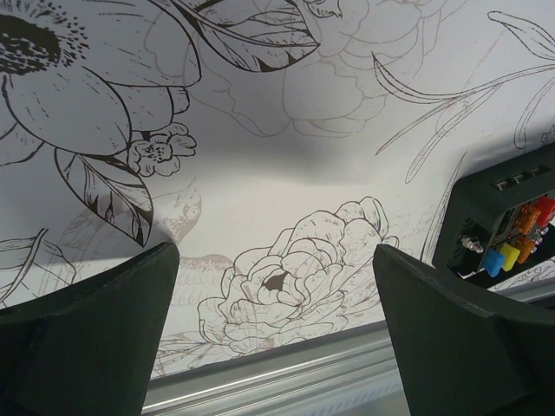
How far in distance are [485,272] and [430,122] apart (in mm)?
138

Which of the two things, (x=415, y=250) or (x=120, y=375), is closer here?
(x=120, y=375)

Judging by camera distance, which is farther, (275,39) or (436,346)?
(275,39)

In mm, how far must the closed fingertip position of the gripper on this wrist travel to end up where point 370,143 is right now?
71

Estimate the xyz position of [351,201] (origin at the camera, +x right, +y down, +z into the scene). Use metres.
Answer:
(0.039, -0.004, 0.180)

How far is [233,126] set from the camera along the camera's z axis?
0.13 m

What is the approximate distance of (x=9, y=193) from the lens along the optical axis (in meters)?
0.11

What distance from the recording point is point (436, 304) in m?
0.09

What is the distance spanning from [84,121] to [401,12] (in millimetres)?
119

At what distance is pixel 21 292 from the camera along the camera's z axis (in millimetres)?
137

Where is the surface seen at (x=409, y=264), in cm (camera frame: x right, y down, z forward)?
(4.4, 1.9, 11.3)

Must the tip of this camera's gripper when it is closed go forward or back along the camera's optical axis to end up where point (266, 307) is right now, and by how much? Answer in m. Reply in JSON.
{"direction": "forward", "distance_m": 0.059}

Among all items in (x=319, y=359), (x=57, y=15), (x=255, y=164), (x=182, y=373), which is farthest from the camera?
(x=319, y=359)

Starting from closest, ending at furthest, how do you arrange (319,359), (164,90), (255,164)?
(164,90) → (255,164) → (319,359)

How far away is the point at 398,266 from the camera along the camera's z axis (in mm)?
120

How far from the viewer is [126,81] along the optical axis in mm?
106

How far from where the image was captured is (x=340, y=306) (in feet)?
0.80

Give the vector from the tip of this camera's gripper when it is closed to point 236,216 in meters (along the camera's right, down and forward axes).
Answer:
(-0.013, -0.015, 0.006)

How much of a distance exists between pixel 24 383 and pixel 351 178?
0.14 meters

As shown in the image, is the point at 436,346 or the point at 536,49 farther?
the point at 536,49

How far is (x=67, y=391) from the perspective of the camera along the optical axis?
7.5 centimetres

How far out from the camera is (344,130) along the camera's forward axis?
0.491ft

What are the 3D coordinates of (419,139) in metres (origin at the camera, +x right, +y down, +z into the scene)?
(0.071, -0.035, 0.170)

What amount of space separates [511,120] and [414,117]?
0.07m

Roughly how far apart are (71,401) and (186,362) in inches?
5.72

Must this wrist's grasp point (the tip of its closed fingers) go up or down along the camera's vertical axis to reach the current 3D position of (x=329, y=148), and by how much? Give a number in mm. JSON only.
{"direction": "up", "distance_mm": 45}

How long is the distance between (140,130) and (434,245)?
209 millimetres
